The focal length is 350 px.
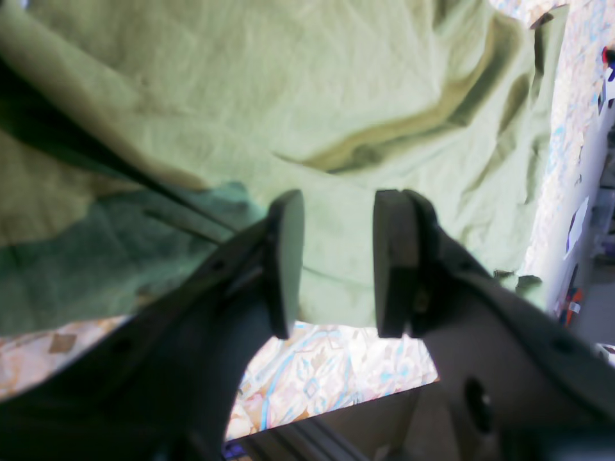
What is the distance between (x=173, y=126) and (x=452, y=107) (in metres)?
0.222

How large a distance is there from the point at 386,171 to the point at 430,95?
0.080 m

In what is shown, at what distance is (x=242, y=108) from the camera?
0.170 meters

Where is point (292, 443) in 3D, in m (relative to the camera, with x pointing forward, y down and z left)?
(0.374, 0.228, 0.015)

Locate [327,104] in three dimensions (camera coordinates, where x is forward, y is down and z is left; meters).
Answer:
(0.204, -0.074, -0.012)

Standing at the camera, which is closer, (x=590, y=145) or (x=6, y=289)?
(x=6, y=289)

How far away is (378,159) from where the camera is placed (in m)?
0.233

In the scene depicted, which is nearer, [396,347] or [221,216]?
[221,216]

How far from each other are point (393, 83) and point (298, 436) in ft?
1.185

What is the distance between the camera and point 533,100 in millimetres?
428

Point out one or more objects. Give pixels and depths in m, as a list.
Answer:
- flat t-shirt (293, 96): 0.187 m
- table (330, 364): 0.261 m

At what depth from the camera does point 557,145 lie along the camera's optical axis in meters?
0.584

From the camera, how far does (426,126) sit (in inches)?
10.18

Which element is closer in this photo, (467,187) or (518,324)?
(518,324)

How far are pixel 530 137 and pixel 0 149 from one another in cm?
53.4

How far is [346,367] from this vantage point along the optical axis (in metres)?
0.275

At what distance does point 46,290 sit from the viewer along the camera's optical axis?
0.437 feet

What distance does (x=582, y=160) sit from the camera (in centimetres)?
77.3
